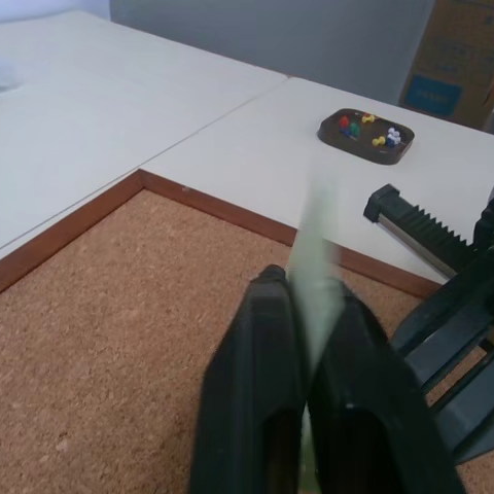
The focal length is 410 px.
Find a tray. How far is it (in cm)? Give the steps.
Pixel: (333, 139)
Endpoints: (323, 120), (407, 150)
Size in pixels = √((407 − 323)² + (150 − 120)²) = 89 px
Physical size ≈ 8.4 cm
Depth = focal length × physical size ÷ size in pixels = 410 × 8.4 ÷ 89 = 38.7 cm
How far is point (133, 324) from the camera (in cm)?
19.2
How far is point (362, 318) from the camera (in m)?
0.070
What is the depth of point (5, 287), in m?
0.197
